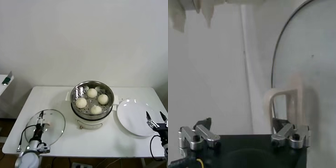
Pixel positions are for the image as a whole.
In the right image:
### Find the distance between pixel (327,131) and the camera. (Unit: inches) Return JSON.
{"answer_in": 7.8}

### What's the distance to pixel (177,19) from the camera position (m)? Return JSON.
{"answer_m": 0.247}

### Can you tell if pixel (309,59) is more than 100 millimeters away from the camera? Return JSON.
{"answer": true}

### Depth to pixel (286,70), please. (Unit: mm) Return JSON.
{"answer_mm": 280}

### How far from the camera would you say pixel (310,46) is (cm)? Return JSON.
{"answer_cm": 20.7}

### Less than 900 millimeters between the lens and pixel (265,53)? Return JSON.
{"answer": true}

